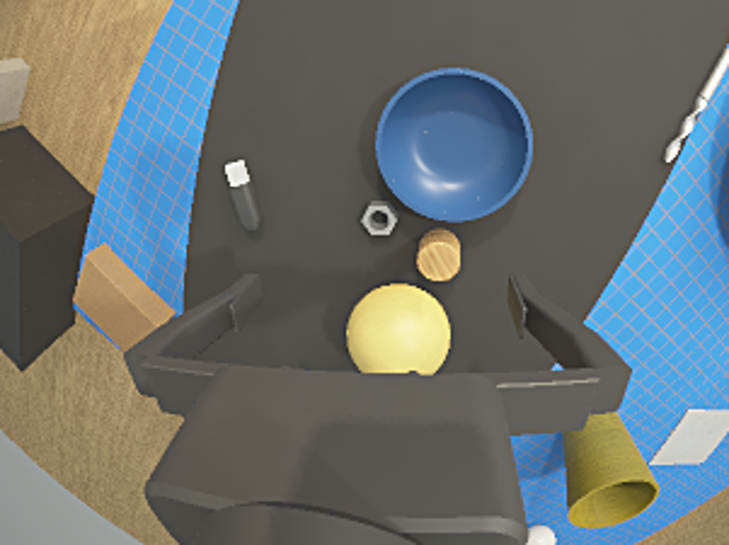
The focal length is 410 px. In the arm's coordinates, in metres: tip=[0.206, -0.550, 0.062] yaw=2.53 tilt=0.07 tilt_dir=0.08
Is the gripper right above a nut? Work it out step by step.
Nut: pixel (371, 224)
Where the gripper would land: (404, 214)
Error right in the image ≈ -0.020 m
Error up in the image ≈ -0.004 m
Image right, in the arm's axes = (cos(yaw), sin(yaw)) = (cos(2.53), sin(2.53)) = (-0.819, 0.574)
Image up, in the arm's axes = (-sin(yaw), cos(yaw)) = (-0.574, -0.819)
Move = error right * image right + error up * image up = -0.020 * (-0.819, 0.574) + (-0.004) * (-0.574, -0.819) = (0.019, -0.008) m
Goal = tip + move = (0.206, -0.550) + (0.019, -0.008) = (0.225, -0.558) m
Length of the move = sqrt(0.019^2 + (-0.008)^2) = 0.021 m
Lined up (within 0.02 m)? 0.021 >= 0.02, so no
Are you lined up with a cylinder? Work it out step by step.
Cylinder: pixel (439, 255)
Where the gripper would land: (404, 214)
Error right in the image ≈ 0.023 m
Error up in the image ≈ -0.018 m
Image right, in the arm's axes = (cos(yaw), sin(yaw)) = (cos(2.53), sin(2.53)) = (-0.819, 0.574)
Image up, in the arm's axes = (-sin(yaw), cos(yaw)) = (-0.574, -0.819)
Move = error right * image right + error up * image up = 0.023 * (-0.819, 0.574) + (-0.018) * (-0.574, -0.819) = (-0.009, 0.028) m
Goal = tip + move = (0.206, -0.550) + (-0.009, 0.028) = (0.197, -0.522) m
Length of the move = sqrt((-0.009)^2 + 0.028^2) = 0.029 m
Lined up (within 0.02 m)? 0.029 >= 0.02, so no
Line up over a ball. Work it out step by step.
Ball: pixel (398, 330)
Where the gripper would land: (404, 214)
Error right in the image ≈ 0.002 m
Error up in the image ≈ -0.048 m
Image right, in the arm's axes = (cos(yaw), sin(yaw)) = (cos(2.53), sin(2.53)) = (-0.819, 0.574)
Image up, in the arm's axes = (-sin(yaw), cos(yaw)) = (-0.574, -0.819)
Move = error right * image right + error up * image up = 0.002 * (-0.819, 0.574) + (-0.048) * (-0.574, -0.819) = (0.026, 0.040) m
Goal = tip + move = (0.206, -0.550) + (0.026, 0.040) = (0.232, -0.510) m
Length of the move = sqrt(0.026^2 + 0.040^2) = 0.048 m
Lined up already (within 0.02 m)? 0.048 >= 0.02, so no
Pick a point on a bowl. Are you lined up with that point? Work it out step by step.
Bowl: pixel (454, 144)
Where the gripper would land: (404, 214)
Error right in the image ≈ 0.031 m
Error up in the image ≈ 0.046 m
Image right, in the arm's axes = (cos(yaw), sin(yaw)) = (cos(2.53), sin(2.53)) = (-0.819, 0.574)
Image up, in the arm's axes = (-sin(yaw), cos(yaw)) = (-0.574, -0.819)
Move = error right * image right + error up * image up = 0.031 * (-0.819, 0.574) + 0.046 * (-0.574, -0.819) = (-0.052, -0.020) m
Goal = tip + move = (0.206, -0.550) + (-0.052, -0.020) = (0.154, -0.570) m
Length of the move = sqrt((-0.052)^2 + (-0.020)^2) = 0.056 m
Lined up (within 0.02 m)? 0.056 >= 0.02, so no
